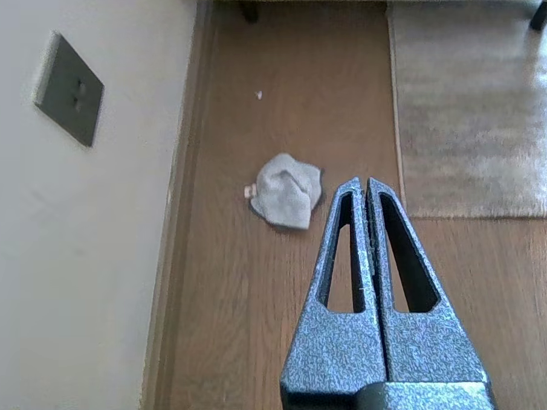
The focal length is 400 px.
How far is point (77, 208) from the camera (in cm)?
41.6
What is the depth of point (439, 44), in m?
0.85
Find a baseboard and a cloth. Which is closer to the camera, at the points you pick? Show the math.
Baseboard: at (161, 342), depth ≈ 60.3 cm
Cloth: at (288, 195), depth ≈ 69.6 cm
Depths: 60.3 < 69.6
Closer to the camera: baseboard
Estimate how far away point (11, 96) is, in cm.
32.5
